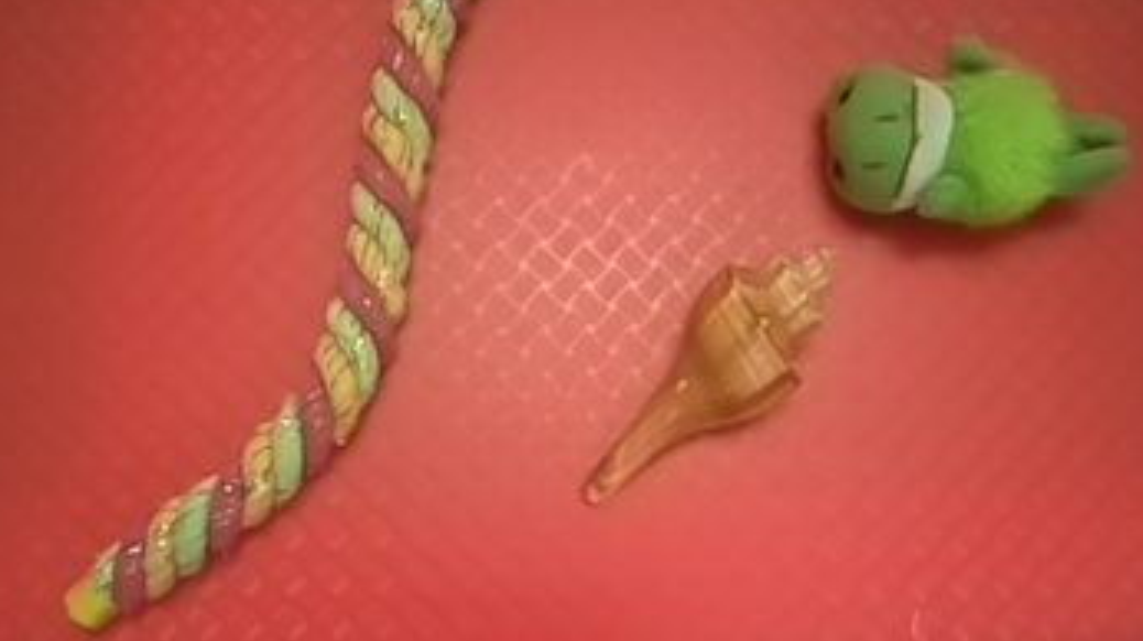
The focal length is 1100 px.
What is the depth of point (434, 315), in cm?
29.2
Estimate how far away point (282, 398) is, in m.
0.290
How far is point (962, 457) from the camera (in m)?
0.295
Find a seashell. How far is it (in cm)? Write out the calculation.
Location: (721, 368)
Opposite edges: (676, 358), (763, 411)
Size in pixels = sqrt((763 - 676)^2 + (411 - 358)^2) = 102 px
True size: about 2.6 cm
Distance from the camera = focal length * true size / size in pixels = 1100 * 2.6 / 102 = 28.0 cm
